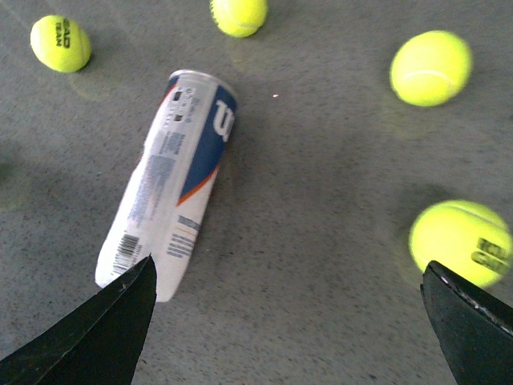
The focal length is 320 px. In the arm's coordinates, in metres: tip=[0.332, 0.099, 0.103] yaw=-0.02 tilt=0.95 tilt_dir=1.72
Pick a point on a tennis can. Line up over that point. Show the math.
Tennis can: at (173, 180)
Going straight down, the gripper lands at: (314, 309)
Offset right in the image ≈ -0.112 m
Offset up in the image ≈ 0.103 m
Image right, in the arm's axes = (cos(yaw), sin(yaw)) = (cos(-0.02), sin(-0.02)) = (1.000, -0.020)
Image up, in the arm's axes = (-sin(yaw), cos(yaw)) = (0.020, 1.000)
Move = offset right · image right + offset up · image up = -0.112 · (1.000, -0.020) + 0.103 · (0.020, 1.000) = (-0.110, 0.105) m
New position = tip + move = (0.332, 0.099) + (-0.110, 0.105) = (0.222, 0.204) m
Distance to move = √((-0.110)² + 0.105²) = 0.152 m
Lined up before the move (within 0.02 m)? 0.152 ≥ 0.02, so no
